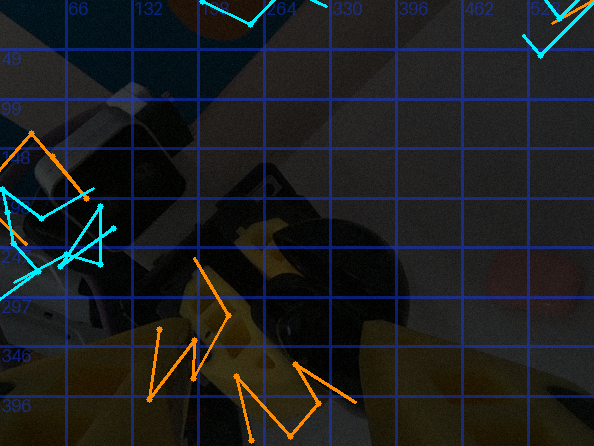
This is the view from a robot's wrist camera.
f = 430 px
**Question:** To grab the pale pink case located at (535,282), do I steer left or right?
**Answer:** right

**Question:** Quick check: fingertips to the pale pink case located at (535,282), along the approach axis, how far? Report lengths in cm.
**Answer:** 17 cm

